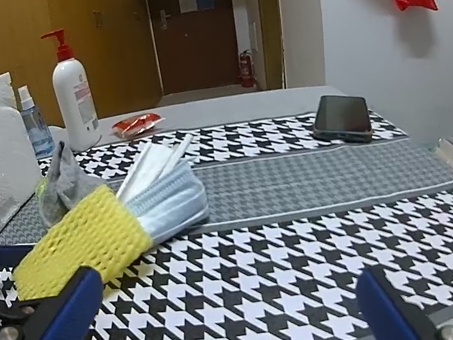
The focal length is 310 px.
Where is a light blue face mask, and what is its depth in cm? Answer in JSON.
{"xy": [173, 202], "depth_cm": 24.2}
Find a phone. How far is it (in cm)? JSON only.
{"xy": [342, 117], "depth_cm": 39.7}
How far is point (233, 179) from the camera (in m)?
0.311
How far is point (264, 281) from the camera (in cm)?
19.3
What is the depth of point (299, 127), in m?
0.413
